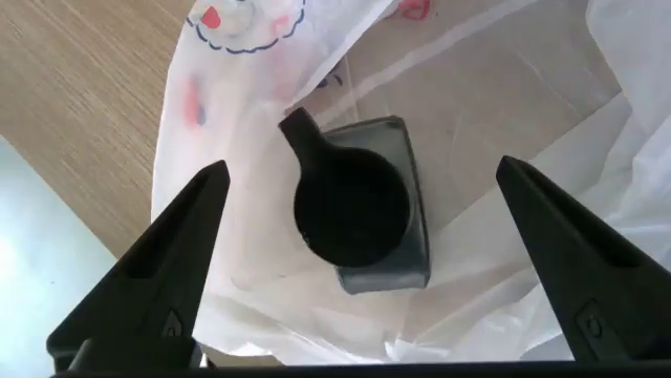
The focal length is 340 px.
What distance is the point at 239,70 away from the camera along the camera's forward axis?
17.7 centimetres

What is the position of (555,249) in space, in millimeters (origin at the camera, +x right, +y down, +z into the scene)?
(59, 16, 91)

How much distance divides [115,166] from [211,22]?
157 millimetres

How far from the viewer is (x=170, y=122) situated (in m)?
0.158

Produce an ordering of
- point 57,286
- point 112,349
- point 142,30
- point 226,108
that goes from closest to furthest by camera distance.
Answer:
point 112,349 → point 226,108 → point 142,30 → point 57,286

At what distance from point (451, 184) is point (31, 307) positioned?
5.196 ft

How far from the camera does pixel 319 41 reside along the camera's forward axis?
177mm

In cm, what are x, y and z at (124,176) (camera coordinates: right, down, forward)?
(-16.1, -0.9, 26.0)

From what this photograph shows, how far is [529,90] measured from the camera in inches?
7.75

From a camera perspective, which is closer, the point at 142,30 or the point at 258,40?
the point at 258,40

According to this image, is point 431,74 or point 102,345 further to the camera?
point 431,74

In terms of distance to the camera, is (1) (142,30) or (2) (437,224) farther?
(1) (142,30)

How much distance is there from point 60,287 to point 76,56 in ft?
4.170

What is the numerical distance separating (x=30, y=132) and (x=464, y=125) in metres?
0.342

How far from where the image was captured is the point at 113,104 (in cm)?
26.9

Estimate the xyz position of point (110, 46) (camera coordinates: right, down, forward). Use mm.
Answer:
(-181, -114, 274)

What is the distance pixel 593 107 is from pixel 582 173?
0.127 ft

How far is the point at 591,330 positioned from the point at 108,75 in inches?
13.11

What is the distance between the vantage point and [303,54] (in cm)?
18.3

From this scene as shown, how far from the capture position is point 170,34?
0.861 feet

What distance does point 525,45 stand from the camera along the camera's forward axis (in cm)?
19.9

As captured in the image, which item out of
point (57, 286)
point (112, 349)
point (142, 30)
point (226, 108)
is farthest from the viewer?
point (57, 286)

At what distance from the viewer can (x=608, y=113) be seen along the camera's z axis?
0.180 m
